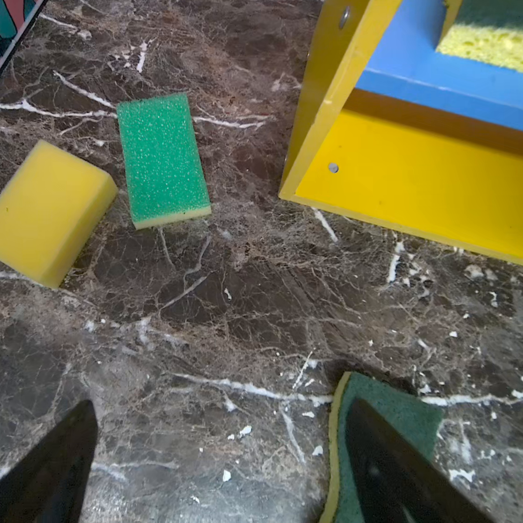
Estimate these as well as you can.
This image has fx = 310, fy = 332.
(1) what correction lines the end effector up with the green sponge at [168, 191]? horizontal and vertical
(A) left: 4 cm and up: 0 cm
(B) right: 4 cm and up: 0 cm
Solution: (A) left: 4 cm and up: 0 cm
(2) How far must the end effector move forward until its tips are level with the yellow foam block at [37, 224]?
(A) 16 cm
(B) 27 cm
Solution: (A) 16 cm
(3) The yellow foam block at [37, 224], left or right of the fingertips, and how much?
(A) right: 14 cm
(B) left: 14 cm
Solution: (B) left: 14 cm
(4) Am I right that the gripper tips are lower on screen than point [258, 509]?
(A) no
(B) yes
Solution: (A) no
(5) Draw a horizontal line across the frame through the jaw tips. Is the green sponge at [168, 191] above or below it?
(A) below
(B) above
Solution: (B) above
